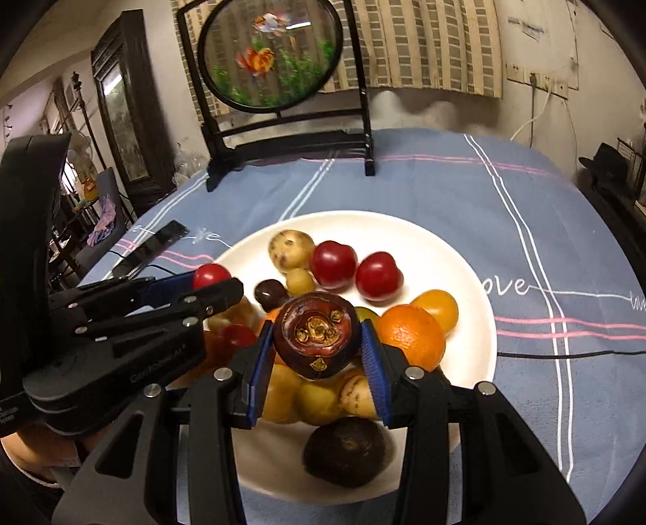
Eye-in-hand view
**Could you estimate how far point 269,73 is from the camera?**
Point 269,73 sits about 0.36 m away.

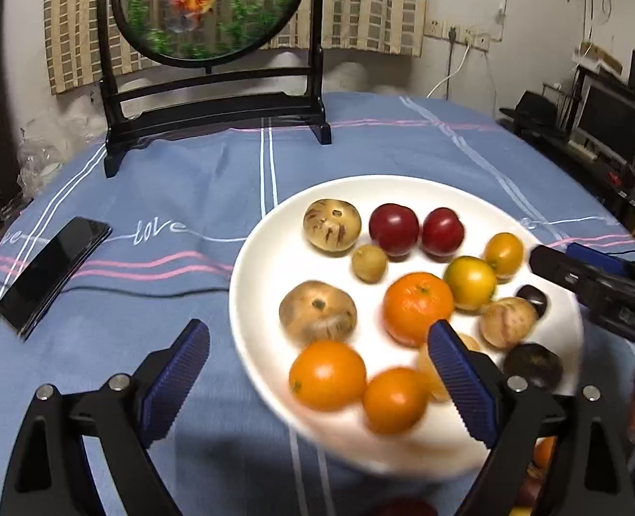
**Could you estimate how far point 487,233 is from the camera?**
Point 487,233 sits about 0.24 m away.

